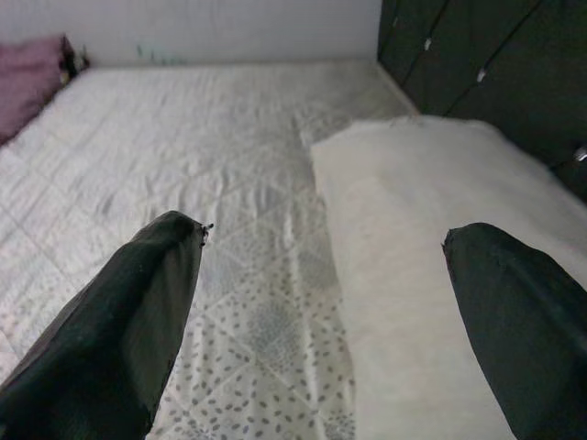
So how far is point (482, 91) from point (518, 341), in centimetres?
74.3 centimetres

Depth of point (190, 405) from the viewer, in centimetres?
41.7 centimetres

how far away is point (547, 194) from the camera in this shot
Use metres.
0.446 metres

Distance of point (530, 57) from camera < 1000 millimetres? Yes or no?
yes

